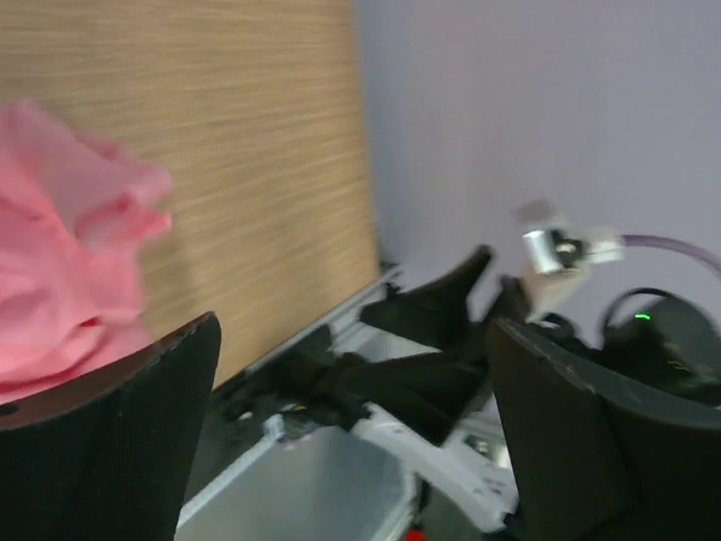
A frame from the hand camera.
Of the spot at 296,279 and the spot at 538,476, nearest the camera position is the spot at 538,476.
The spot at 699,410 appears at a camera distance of 3 in.
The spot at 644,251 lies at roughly 24 in from the camera.
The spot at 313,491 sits 29 in from the camera.
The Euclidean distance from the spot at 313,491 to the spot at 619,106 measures 27 in.
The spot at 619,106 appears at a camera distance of 23 in.
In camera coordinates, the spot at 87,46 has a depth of 16 in.
